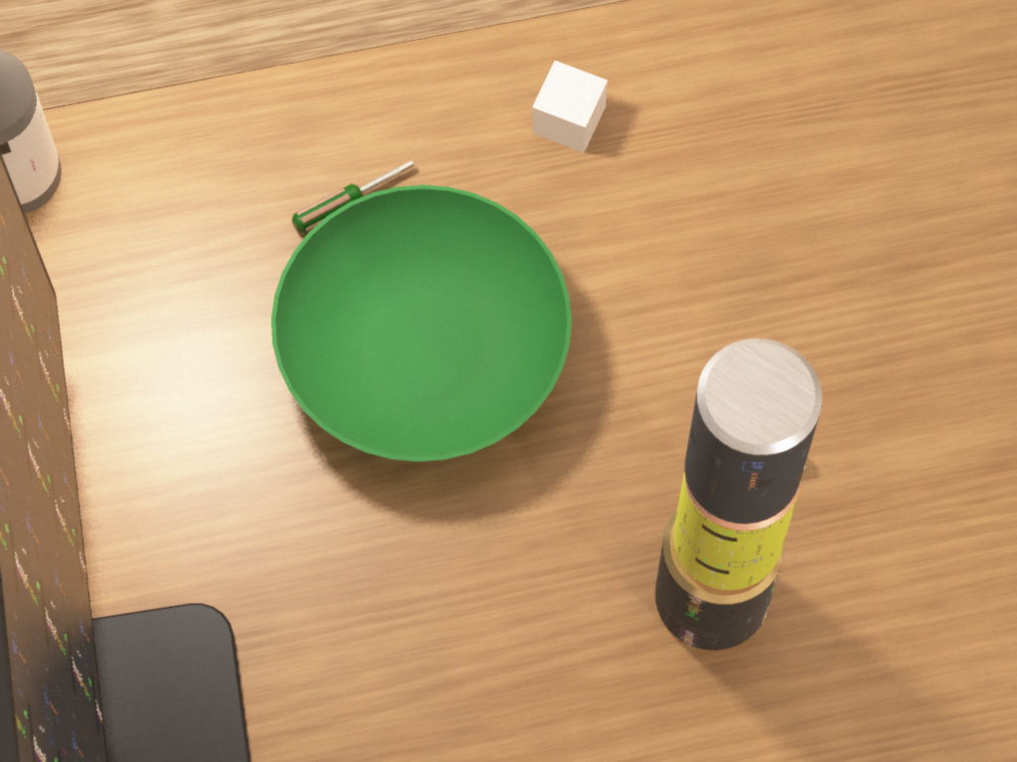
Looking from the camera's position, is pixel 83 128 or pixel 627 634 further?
pixel 83 128

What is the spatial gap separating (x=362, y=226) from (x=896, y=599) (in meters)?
0.432

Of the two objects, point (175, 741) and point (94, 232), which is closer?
point (175, 741)

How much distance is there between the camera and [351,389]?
5.937 feet

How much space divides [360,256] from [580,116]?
0.582 ft

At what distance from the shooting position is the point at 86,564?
1.772 metres

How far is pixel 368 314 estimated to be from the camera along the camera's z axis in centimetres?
183.3

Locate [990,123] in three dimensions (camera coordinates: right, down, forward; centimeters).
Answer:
(33.4, -17.9, 189.0)

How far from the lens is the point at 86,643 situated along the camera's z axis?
162.3 centimetres

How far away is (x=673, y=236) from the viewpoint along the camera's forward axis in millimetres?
1858

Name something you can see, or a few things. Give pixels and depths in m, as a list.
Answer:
- screwdriver (338, 200): 1.851 m
- bowl (421, 322): 1.831 m

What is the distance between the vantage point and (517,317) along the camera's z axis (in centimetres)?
182.4

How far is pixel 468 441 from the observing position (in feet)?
5.830

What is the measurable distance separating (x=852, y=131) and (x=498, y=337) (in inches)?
11.47

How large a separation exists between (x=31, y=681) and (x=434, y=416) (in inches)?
20.05

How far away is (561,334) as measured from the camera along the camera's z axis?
1.788m

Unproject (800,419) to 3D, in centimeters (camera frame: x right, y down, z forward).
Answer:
(15.3, 2.0, 143.0)
